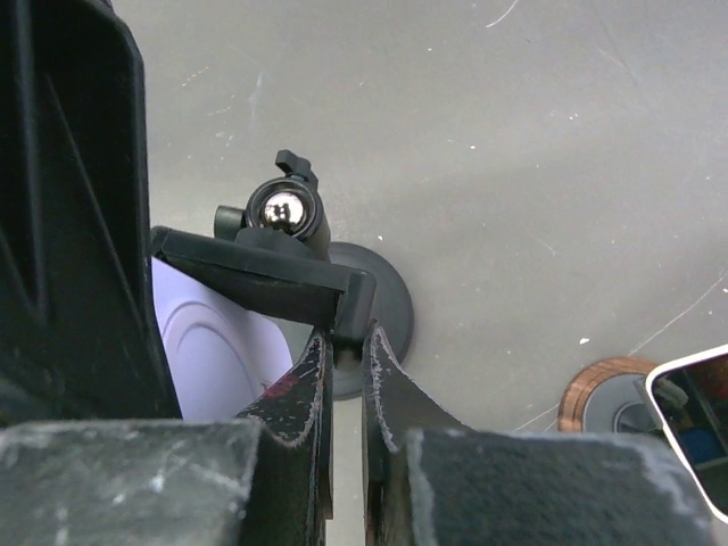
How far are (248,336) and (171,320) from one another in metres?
0.040

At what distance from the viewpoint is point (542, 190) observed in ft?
1.114

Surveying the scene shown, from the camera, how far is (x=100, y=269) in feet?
0.245

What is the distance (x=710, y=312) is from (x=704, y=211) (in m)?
0.077

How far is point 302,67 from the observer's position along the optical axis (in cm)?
39.1

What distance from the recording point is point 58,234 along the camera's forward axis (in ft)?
0.221

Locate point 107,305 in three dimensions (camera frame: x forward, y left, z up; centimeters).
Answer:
(7.4, 4.3, -0.5)

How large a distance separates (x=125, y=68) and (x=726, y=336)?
0.371 meters

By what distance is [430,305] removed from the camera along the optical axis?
0.319 meters

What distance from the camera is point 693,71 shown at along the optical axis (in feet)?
1.190

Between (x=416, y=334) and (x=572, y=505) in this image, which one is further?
(x=416, y=334)

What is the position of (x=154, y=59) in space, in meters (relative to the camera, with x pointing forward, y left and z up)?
(0.406, 0.193, 0.200)

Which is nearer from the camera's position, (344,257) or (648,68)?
(344,257)

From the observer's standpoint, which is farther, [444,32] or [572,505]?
[444,32]

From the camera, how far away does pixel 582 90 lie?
364 millimetres

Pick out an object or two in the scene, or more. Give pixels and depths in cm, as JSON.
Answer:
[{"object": "copper-ringed disc", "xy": [610, 391], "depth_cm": 28.3}]

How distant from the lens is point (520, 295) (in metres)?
0.316
